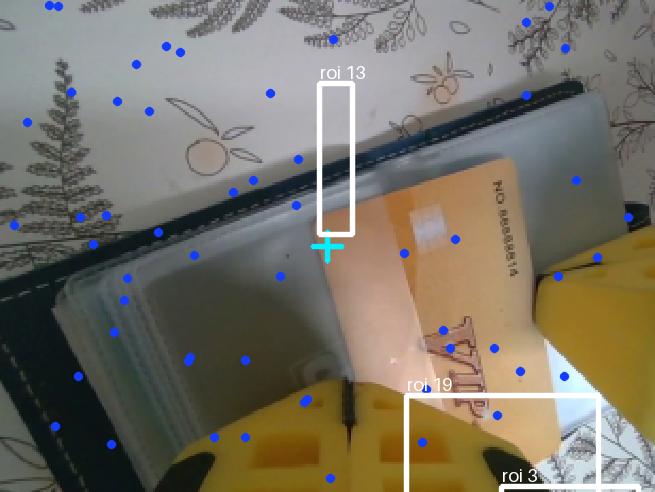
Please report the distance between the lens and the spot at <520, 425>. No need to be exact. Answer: about 0.11 metres
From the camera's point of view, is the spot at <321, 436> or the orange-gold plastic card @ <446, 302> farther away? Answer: the orange-gold plastic card @ <446, 302>
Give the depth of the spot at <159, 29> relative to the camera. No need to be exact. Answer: about 0.09 metres
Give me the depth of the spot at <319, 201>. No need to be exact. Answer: about 0.09 metres
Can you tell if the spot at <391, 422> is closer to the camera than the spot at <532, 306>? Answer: yes
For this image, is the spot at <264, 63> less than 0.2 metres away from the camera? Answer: yes
